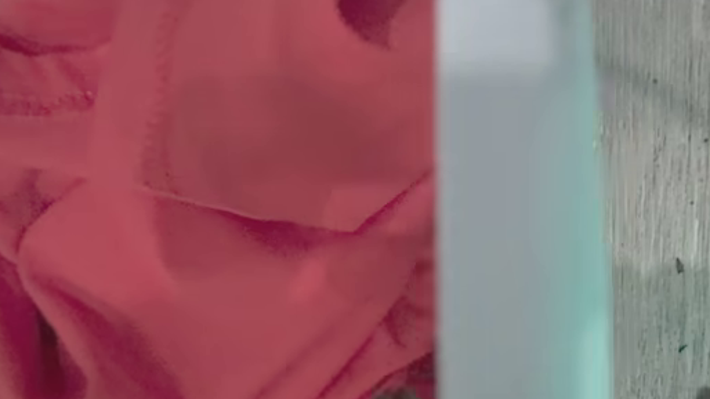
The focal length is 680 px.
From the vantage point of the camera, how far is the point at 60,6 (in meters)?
0.161

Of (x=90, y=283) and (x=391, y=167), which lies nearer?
(x=391, y=167)

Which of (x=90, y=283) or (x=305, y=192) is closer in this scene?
(x=305, y=192)

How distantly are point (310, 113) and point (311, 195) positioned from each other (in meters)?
0.017

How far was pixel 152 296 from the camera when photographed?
164 millimetres

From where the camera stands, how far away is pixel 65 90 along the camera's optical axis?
0.555ft

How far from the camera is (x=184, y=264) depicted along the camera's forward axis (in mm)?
159

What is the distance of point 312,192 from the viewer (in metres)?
0.144

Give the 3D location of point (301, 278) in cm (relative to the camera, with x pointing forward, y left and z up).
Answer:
(15.7, 1.1, -1.8)

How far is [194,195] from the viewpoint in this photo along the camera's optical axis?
14.5cm

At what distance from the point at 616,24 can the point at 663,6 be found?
1.3 centimetres

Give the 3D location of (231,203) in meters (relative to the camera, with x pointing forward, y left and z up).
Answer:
(0.146, 0.023, -0.001)

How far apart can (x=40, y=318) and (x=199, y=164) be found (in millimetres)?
76

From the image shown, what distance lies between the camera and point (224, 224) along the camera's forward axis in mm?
157

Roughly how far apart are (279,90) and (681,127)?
0.111 metres

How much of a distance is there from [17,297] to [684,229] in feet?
0.564

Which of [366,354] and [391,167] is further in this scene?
[366,354]

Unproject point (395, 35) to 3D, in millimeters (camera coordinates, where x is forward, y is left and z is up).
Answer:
(131, -8, 30)

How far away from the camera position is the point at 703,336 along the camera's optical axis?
0.178 metres

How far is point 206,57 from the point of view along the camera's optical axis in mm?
135
